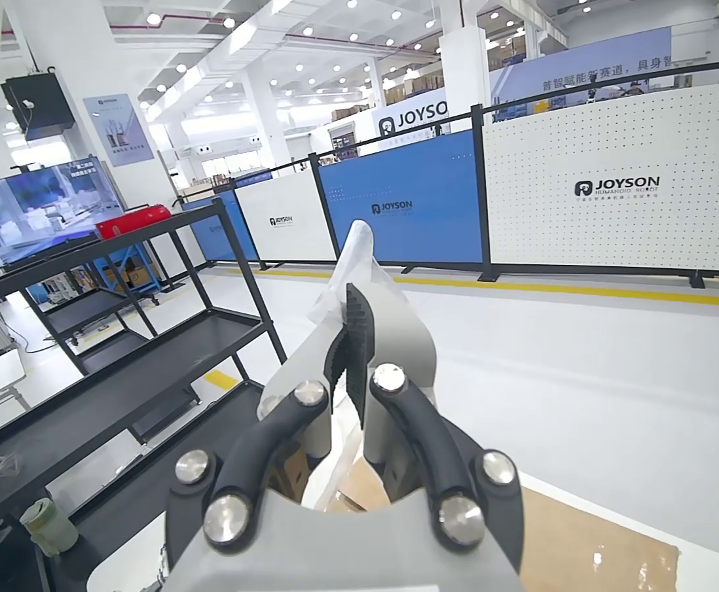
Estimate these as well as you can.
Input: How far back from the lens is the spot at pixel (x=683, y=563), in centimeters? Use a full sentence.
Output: The spot at pixel (x=683, y=563) is at a depth of 34.2 cm.
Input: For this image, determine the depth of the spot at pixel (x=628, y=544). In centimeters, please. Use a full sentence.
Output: The distance between the lens and the spot at pixel (x=628, y=544) is 26.3 cm.
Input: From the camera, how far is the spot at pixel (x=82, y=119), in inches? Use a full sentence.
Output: In this image, the depth of the spot at pixel (x=82, y=119) is roughly 113.7 in.
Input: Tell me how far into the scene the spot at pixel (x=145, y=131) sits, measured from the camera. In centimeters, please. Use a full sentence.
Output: The distance between the lens and the spot at pixel (x=145, y=131) is 336.9 cm.
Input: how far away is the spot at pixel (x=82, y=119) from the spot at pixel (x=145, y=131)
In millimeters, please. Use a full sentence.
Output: The direct distance between the spot at pixel (x=145, y=131) and the spot at pixel (x=82, y=119) works out to 581 mm.
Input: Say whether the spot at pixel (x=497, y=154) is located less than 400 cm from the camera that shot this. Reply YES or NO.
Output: YES
